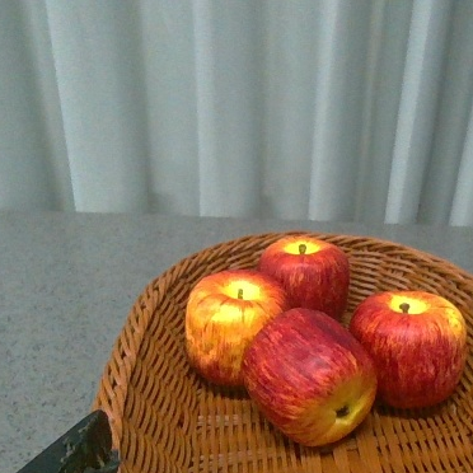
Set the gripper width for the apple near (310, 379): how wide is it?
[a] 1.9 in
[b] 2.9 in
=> [b]
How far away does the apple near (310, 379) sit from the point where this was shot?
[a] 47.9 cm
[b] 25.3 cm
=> [b]
